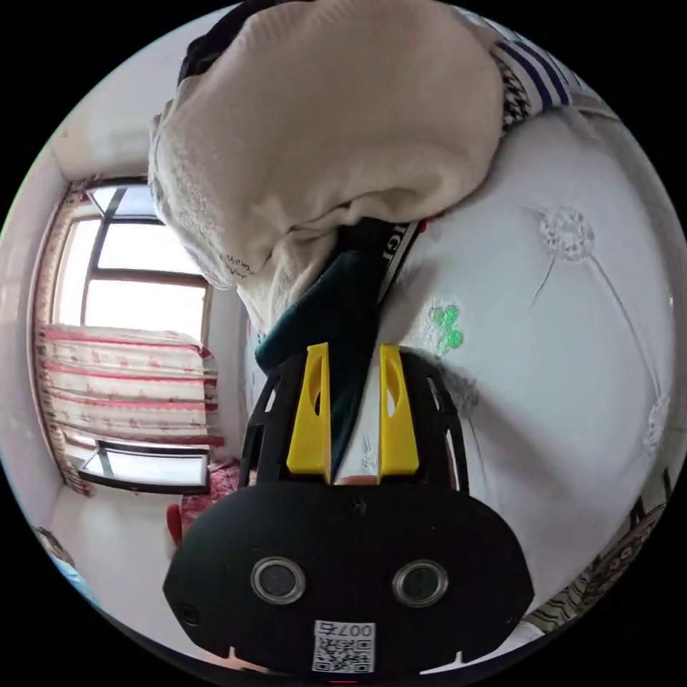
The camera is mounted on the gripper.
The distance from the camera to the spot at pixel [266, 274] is 25.6 centimetres.
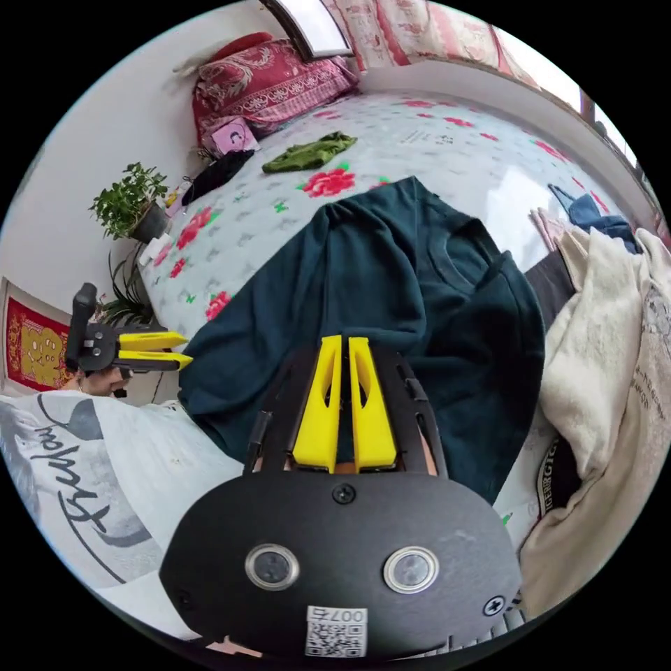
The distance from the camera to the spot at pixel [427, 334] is 24.5 centimetres.
